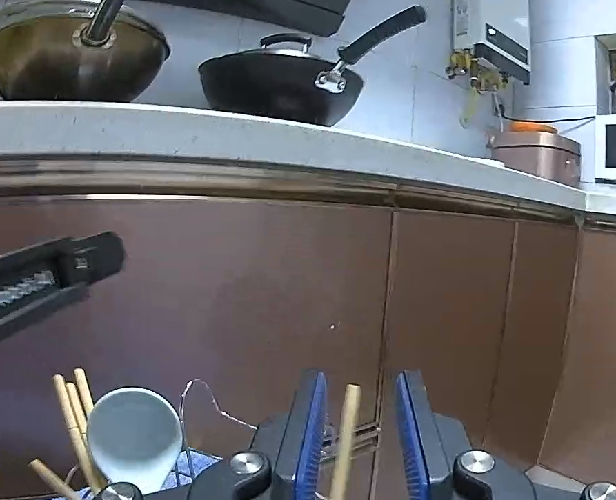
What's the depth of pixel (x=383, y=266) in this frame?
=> 53.2 centimetres, roughly.
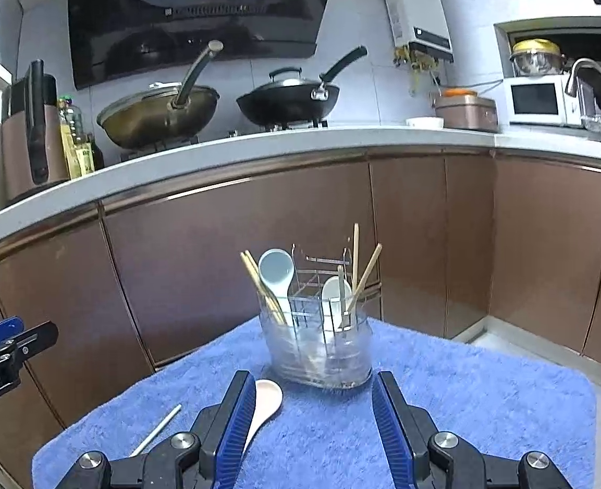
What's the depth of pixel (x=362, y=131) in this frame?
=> 69.2 centimetres, roughly.
